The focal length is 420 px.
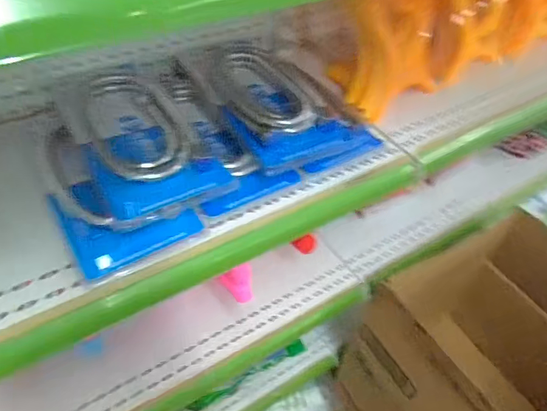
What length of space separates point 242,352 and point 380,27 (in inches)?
22.62

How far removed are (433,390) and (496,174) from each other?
2.364 ft

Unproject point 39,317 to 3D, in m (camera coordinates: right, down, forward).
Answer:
(-0.222, 0.106, 0.403)

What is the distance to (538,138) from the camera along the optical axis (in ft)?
4.000

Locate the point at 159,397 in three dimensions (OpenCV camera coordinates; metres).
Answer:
(-0.182, 0.306, 0.677)

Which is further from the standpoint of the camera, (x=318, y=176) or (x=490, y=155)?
(x=490, y=155)

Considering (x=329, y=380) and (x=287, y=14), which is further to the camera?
(x=329, y=380)

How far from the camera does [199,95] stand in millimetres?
617

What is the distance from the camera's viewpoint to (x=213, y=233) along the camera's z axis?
0.473m

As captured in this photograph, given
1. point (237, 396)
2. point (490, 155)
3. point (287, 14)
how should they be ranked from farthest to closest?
point (490, 155) → point (237, 396) → point (287, 14)

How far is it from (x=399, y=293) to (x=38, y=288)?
1.921ft

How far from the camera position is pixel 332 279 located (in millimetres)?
840

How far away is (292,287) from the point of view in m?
0.825

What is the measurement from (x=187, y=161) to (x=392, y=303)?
503 millimetres

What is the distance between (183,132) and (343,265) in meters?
0.480

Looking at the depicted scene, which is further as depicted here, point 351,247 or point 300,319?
point 351,247

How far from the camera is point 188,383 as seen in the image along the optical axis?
70.2 cm

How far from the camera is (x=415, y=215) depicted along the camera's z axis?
99.7 cm

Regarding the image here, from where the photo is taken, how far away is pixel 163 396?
0.682 meters

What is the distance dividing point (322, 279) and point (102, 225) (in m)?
0.506

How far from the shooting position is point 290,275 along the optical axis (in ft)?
2.772

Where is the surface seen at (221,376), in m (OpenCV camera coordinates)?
(-0.090, 0.294, 0.734)

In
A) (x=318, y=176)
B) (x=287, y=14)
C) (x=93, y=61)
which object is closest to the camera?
(x=318, y=176)
